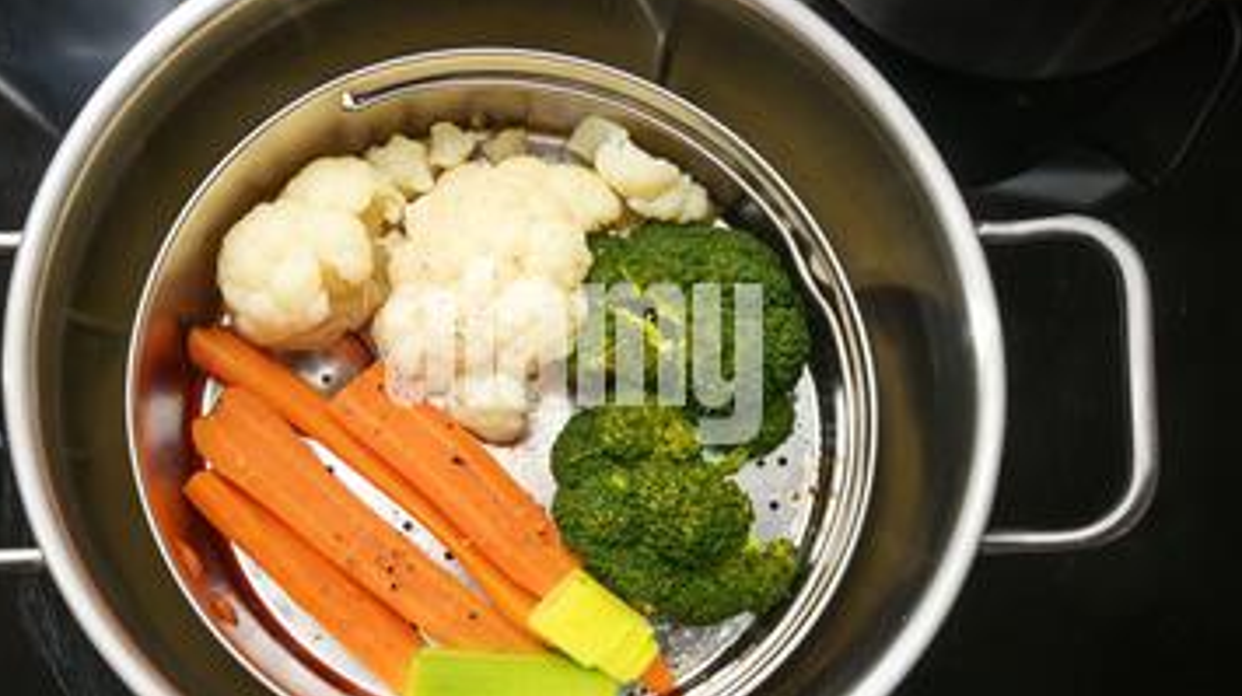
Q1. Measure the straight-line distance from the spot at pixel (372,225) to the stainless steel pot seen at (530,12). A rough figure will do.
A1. 74 millimeters

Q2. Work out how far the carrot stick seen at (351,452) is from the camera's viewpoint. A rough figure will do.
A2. 590 millimeters

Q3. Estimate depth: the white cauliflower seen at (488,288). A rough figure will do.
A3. 576 millimeters

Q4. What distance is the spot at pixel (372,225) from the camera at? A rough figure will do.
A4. 590 millimeters

